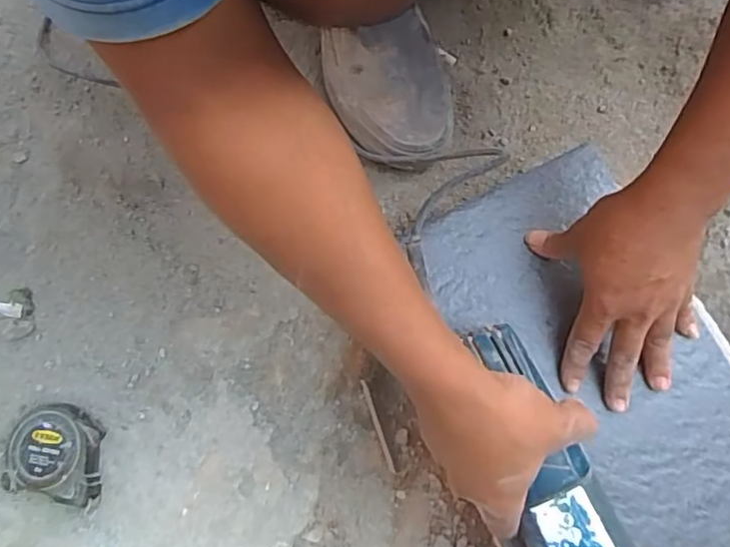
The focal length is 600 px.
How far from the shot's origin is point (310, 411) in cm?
54.8

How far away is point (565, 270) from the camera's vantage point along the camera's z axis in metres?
0.492

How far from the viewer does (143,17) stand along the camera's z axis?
0.752 feet

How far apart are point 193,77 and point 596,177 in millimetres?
352

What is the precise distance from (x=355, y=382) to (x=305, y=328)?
0.067 metres

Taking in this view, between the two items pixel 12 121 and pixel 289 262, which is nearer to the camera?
pixel 289 262

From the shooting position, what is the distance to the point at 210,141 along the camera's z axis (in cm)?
28.3

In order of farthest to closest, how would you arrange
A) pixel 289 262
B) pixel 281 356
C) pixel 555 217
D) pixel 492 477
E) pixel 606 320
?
1. pixel 281 356
2. pixel 555 217
3. pixel 606 320
4. pixel 492 477
5. pixel 289 262

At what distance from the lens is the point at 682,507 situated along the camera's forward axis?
47.7 cm

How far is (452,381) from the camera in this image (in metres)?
0.351

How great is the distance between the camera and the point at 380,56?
1.765 ft

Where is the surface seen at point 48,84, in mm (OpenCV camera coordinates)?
(-329, -196, 578)

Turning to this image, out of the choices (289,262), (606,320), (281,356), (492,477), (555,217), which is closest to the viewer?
(289,262)

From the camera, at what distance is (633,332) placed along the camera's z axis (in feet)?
1.446

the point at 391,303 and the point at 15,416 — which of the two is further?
the point at 15,416

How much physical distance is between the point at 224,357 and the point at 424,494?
213 millimetres

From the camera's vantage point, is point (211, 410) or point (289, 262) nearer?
point (289, 262)

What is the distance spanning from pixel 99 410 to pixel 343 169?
13.98 inches

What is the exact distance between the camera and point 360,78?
0.548 m

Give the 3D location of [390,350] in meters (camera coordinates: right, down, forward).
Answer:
(0.013, 0.042, 0.344)

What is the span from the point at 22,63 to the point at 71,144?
110 mm

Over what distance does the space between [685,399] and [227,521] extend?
1.234 feet

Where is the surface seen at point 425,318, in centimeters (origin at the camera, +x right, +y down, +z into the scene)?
(3.3, 2.4, 34.6)
